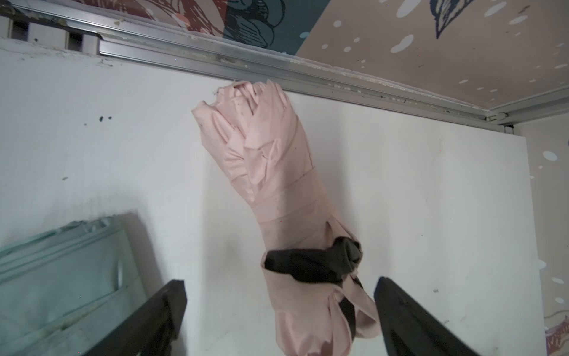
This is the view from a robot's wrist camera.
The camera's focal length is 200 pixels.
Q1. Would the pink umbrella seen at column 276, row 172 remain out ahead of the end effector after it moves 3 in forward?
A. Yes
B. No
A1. B. No

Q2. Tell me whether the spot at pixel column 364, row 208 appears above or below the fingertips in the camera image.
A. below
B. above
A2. B. above

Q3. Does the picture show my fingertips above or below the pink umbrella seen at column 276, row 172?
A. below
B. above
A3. A. below

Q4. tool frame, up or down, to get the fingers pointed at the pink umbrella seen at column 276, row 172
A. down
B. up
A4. B. up

